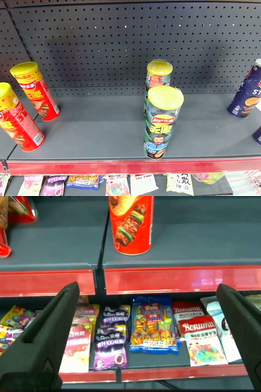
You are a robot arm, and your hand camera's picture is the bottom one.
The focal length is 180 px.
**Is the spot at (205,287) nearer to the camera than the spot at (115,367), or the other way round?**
the spot at (205,287)

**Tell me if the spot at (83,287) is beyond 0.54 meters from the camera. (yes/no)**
no

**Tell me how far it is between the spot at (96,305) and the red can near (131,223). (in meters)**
0.514 meters

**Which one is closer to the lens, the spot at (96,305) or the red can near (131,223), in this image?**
the red can near (131,223)

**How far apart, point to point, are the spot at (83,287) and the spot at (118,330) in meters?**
0.391 meters

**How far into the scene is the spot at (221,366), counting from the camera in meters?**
0.567 meters

